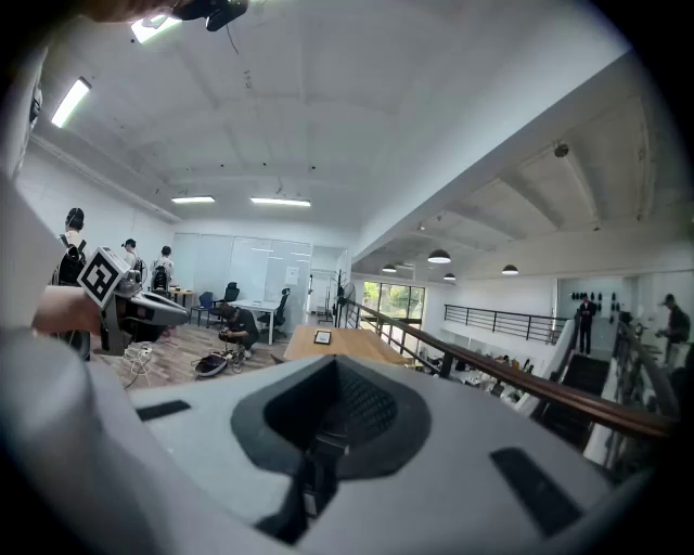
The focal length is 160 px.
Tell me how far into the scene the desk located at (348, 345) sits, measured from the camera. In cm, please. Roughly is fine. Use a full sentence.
The desk located at (348, 345) has a depth from the camera of 153 cm.
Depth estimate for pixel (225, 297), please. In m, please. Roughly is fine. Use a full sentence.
In camera coordinates, pixel (225, 297) has a depth of 3.66 m.
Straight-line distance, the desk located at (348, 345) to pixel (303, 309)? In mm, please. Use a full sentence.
In the real scene, the desk located at (348, 345) and pixel (303, 309) are separated by 2759 mm, point to point.
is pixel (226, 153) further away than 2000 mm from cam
yes
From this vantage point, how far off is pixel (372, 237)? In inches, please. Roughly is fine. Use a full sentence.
Seen from the camera, pixel (372, 237) lies at a depth of 113 in.
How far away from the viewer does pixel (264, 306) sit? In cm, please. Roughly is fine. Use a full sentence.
Pixel (264, 306) lies at roughly 336 cm from the camera.
